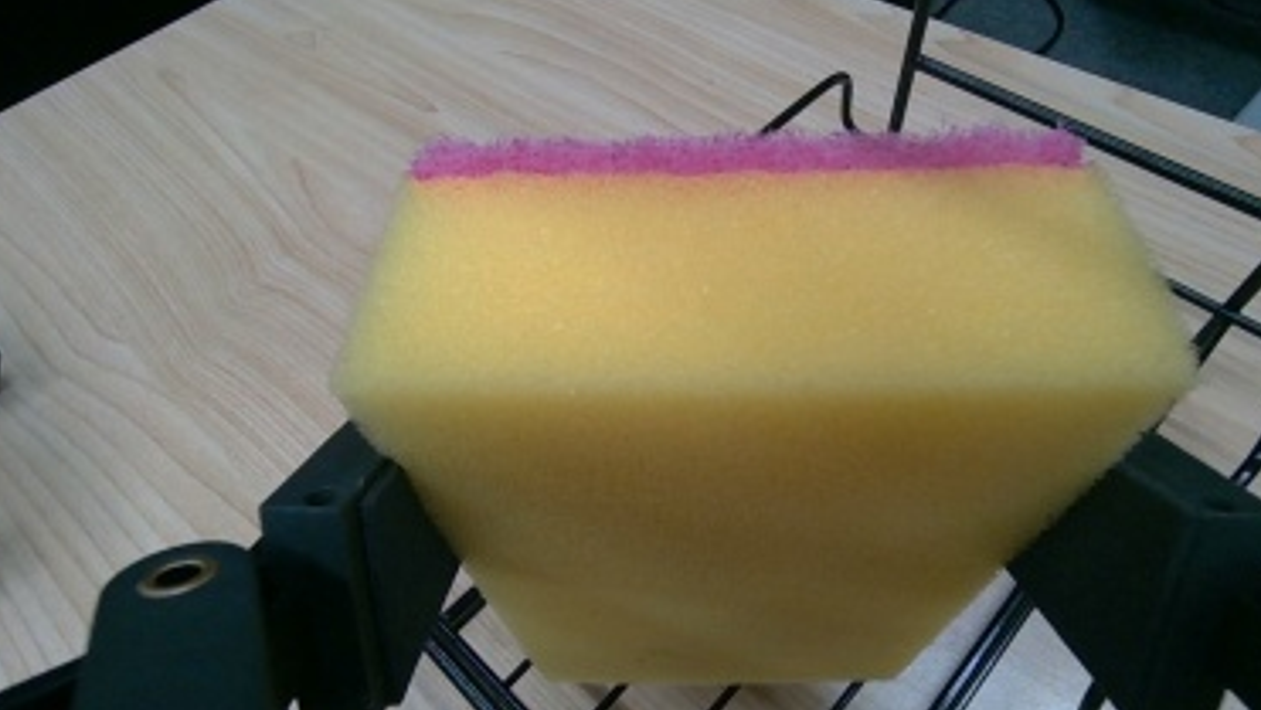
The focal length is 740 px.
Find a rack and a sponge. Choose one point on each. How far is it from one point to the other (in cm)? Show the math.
Rack: pixel (491, 681), depth ≈ 14.7 cm
Sponge: pixel (746, 368), depth ≈ 5.3 cm
Difference across the image ≈ 7.2 cm
Depth difference = 14.7 - 5.3 = 9.4 cm
Distance = sqrt(difference across the image^2 + depth difference^2) = sqrt(7.2^2 + 9.4^2) = 11.8 cm
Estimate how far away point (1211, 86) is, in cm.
126.0
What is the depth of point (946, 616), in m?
0.097
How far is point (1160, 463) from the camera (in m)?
0.072
